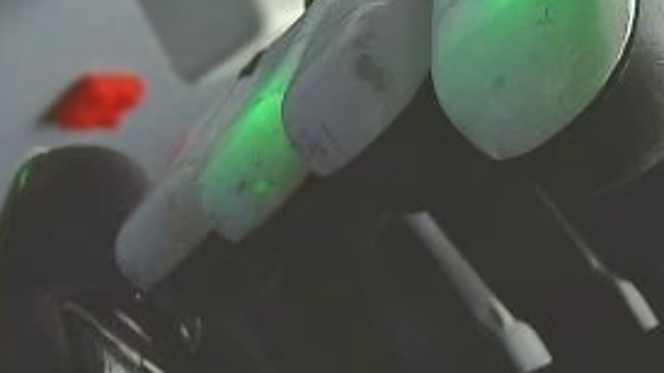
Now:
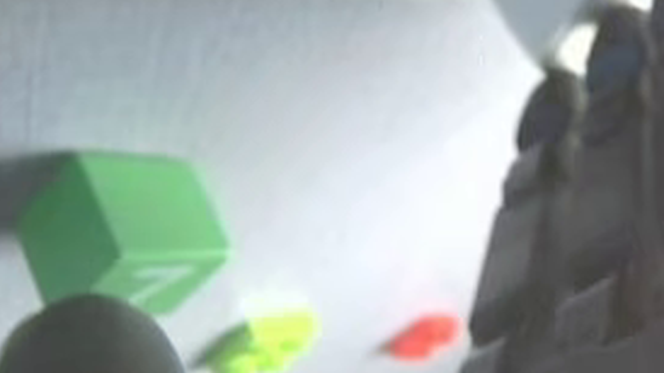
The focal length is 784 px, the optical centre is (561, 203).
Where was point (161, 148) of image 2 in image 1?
out of view
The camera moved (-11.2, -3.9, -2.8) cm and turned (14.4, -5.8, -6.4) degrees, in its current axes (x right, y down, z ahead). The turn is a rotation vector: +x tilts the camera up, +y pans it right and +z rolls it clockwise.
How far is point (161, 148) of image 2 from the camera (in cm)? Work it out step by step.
Same point in image 1: out of view, so can't triangulate
Depth ≈ 18.1 cm
